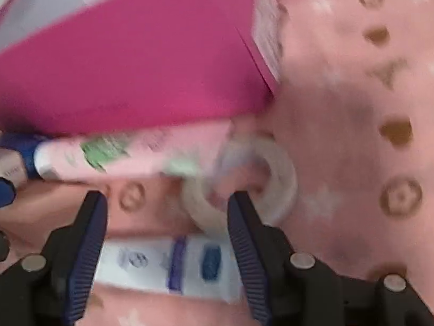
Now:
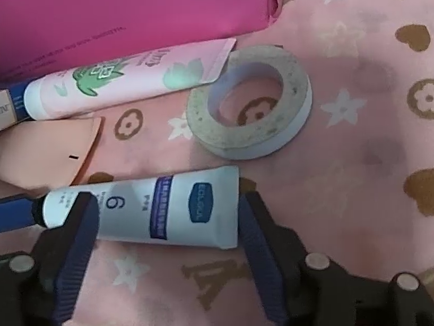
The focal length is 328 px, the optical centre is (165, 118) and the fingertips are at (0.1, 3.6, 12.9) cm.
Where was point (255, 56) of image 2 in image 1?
[249, 145]
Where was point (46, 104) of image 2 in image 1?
[56, 171]
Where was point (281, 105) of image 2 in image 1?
[268, 194]
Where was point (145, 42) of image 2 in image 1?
[147, 117]
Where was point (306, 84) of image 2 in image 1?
[292, 175]
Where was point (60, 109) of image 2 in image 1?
[69, 176]
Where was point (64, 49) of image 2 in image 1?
[72, 114]
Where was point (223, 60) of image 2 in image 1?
[219, 149]
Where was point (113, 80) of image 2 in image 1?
[120, 160]
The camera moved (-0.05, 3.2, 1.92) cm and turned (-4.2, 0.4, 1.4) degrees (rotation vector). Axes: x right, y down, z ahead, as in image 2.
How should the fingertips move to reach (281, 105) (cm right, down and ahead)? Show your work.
Match in image 1: (268, 194)
Lens distortion: too large to triangulate
Depth: about 13.1 cm
Right of the camera: about 4.8 cm
Down from the camera: about -0.5 cm
Offset = (right, down, depth) - fingertips = (4.8, -0.5, 13.1) - (0.1, 3.6, 12.9) = (4.7, -4.1, 0.2) cm
Would the fingertips close on that exact spot? no
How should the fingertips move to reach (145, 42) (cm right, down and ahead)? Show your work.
Match in image 1: (147, 117)
Lens distortion: small
Without the rotation = (147, 117) rotated by (4.2, -0.4, -1.4) degrees = (144, 93)
Disparity in y = 93 - 42 = 51 px
Pixels from centre = 93 - 118 = -25 px
Depth = (focal length * move down - pixels from centre * move ahead) / disparity = (328 * 3.2 - (-25) * 1.92) / 51 = (1049.6 - (-48)) / 51 = 1097.6 / 51 = 21.5 cm
Right of the camera = (x - centre x) * depth / focal length = (145 - 165) * 21.5 / 328 = -1.3 cm
Down from the camera = (y - centre y) * depth / focal length = (42 - 118) * 21.5 / 328 = -5.0 cm
Offset = (right, down, depth) - fingertips = (-1.3, -5.0, 21.5) - (0.1, 3.6, 12.9) = (-1.4, -8.6, 8.6) cm
Would the fingertips close on that exact spot? no
